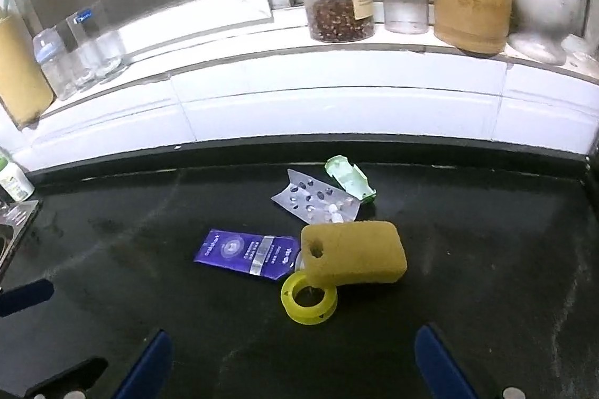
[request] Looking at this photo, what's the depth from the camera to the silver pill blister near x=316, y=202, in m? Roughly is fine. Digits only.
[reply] 0.41
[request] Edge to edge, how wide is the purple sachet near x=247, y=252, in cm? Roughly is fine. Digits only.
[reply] 5
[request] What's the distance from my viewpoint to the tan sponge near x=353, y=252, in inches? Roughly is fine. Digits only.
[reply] 12
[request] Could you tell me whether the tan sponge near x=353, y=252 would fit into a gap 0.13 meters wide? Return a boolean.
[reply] True
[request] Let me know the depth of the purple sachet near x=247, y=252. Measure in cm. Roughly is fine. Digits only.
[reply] 37
